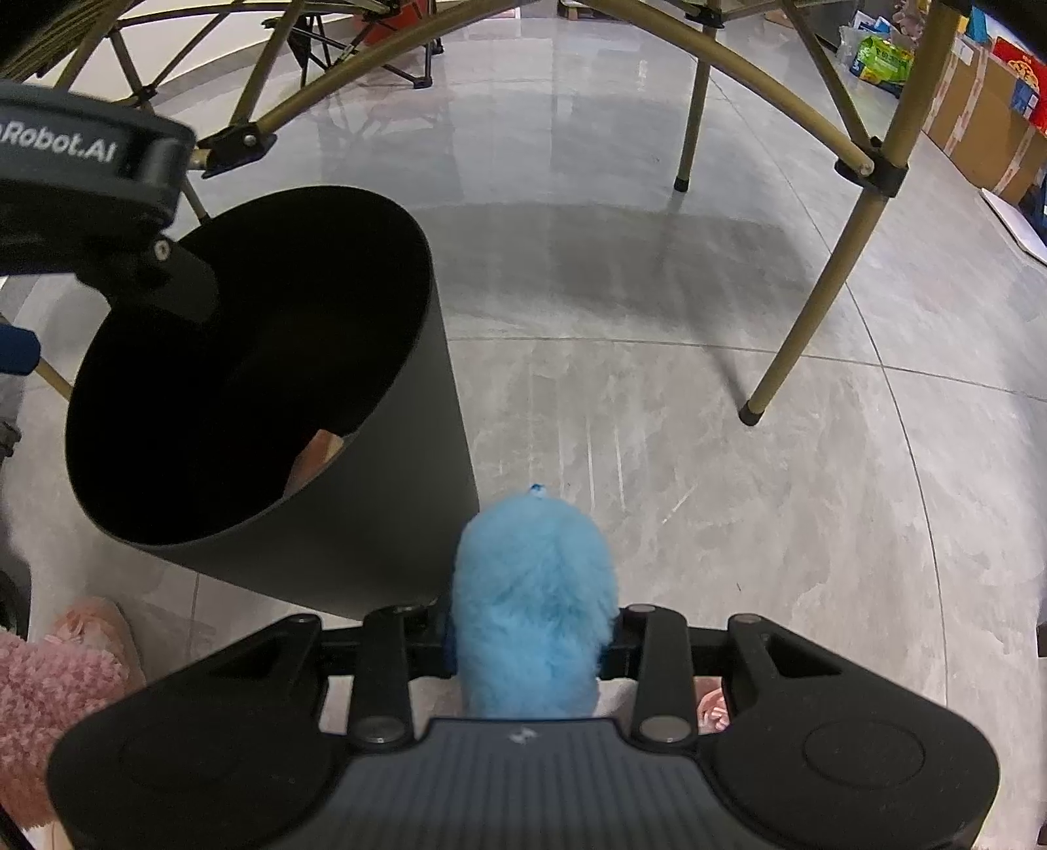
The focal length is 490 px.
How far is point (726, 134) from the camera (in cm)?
74.8
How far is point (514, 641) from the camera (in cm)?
8.7
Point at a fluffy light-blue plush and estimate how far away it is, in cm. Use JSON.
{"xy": [536, 588], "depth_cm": 9.0}
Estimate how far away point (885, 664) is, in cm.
36.9
